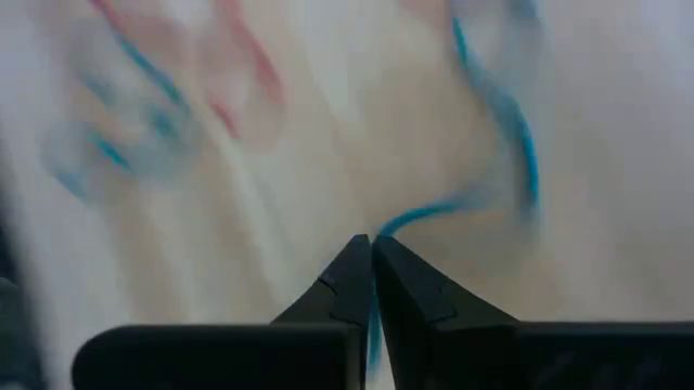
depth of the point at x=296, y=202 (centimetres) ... 11.9
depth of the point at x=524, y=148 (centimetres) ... 10.1
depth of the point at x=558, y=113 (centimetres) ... 9.8
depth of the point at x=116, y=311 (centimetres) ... 16.0
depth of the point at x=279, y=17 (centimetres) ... 13.0
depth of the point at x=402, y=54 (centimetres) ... 11.4
